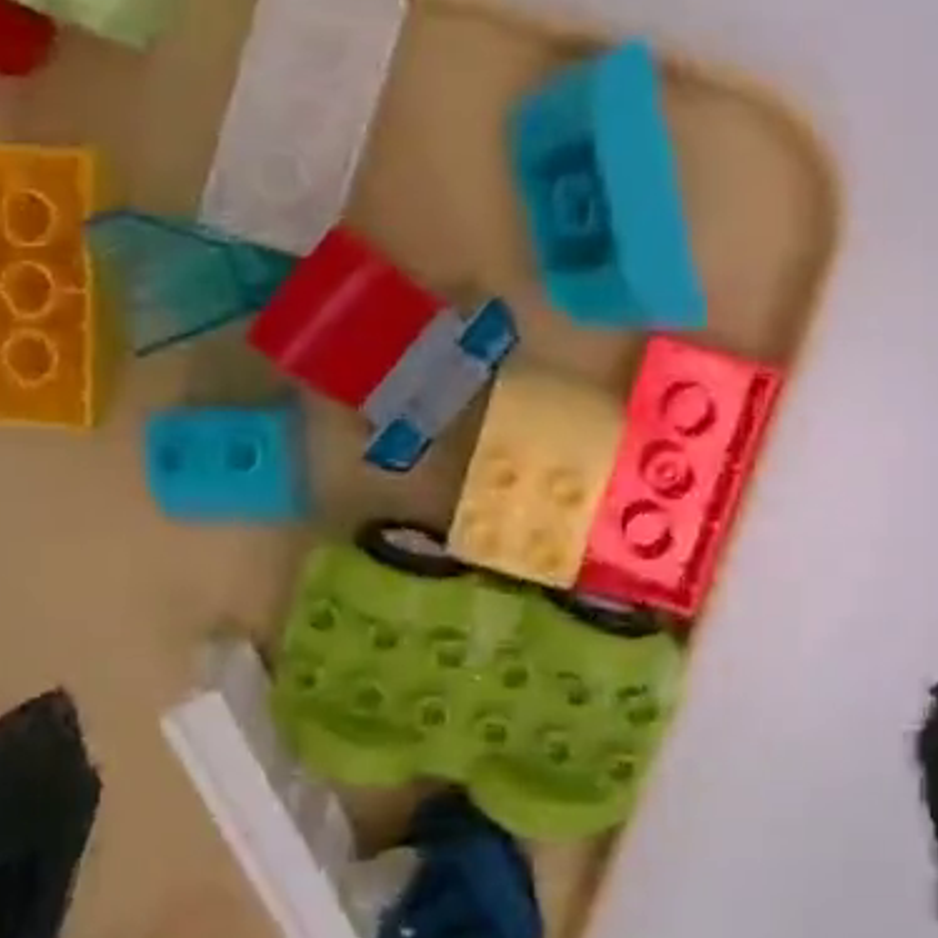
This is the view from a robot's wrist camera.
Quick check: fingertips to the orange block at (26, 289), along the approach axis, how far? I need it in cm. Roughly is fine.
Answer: About 15 cm.
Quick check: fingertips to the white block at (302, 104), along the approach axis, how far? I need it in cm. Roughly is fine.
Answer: About 16 cm.
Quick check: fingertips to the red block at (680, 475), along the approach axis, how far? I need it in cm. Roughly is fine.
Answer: About 14 cm.
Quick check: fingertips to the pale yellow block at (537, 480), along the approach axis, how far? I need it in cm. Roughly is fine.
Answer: About 13 cm.
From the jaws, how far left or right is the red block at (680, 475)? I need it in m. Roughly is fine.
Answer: 0.04 m right.
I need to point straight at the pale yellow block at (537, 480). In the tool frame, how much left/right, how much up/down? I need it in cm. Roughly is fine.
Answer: 1 cm right, 5 cm down.
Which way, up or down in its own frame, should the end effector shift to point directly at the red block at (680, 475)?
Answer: Down.
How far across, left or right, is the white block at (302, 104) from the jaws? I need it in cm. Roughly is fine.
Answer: 5 cm left.
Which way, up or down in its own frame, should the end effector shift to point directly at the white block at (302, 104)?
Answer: Up.
